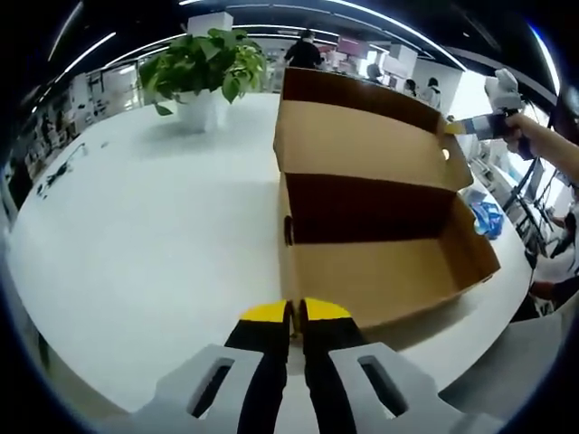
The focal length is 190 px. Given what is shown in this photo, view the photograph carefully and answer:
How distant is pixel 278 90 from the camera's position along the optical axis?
2548 mm

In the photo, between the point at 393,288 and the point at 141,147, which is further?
the point at 141,147

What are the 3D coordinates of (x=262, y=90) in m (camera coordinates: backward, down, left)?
(-2.612, -2.034, 0.552)

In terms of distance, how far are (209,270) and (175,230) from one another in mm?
87

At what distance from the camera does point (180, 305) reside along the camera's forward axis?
0.164 m

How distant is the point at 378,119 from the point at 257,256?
0.270 metres

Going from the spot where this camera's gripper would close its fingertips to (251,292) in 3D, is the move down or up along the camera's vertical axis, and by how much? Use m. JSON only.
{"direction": "down", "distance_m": 0.034}

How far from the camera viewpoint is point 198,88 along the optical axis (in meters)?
0.328

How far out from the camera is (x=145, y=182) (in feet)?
0.949

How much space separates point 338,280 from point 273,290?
7.4 centimetres

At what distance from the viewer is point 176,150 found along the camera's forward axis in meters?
0.378

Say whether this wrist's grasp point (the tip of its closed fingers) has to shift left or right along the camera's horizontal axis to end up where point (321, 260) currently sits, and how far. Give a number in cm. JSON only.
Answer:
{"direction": "right", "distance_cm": 3.2}

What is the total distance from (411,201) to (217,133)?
480 millimetres

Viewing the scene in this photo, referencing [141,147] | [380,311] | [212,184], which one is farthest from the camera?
[141,147]

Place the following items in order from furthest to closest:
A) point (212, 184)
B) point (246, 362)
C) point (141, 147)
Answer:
point (141, 147) > point (212, 184) > point (246, 362)

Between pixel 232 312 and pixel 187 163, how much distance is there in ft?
1.033

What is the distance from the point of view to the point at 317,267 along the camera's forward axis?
214mm

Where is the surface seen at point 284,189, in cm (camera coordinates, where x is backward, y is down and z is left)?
(-17.1, -2.3, 1.1)

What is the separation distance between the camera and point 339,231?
0.810 ft

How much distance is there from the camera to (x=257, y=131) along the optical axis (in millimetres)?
480

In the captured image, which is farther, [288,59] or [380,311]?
[288,59]

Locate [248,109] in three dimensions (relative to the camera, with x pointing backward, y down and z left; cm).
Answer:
(-62.5, -39.7, 18.2)

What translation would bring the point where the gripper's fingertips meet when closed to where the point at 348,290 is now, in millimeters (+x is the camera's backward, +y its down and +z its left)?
(-73, 34, -61)

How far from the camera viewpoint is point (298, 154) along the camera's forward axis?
0.665 ft

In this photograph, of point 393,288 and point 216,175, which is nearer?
point 393,288

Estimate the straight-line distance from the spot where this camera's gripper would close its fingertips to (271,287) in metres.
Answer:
0.085

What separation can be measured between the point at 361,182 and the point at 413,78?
6668 mm
